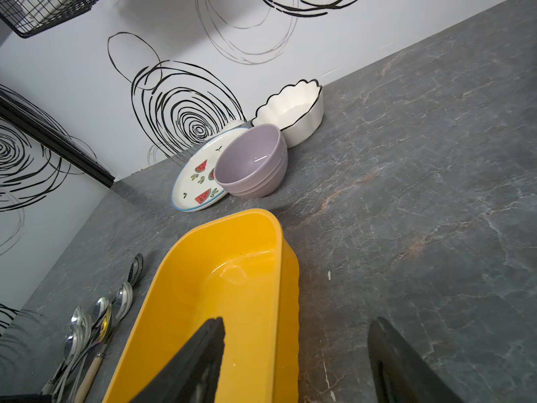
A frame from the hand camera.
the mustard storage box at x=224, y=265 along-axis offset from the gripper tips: 6.7 in
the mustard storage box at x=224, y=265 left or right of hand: left
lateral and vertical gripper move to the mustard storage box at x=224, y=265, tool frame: left 3.8 in, down 4.6 in
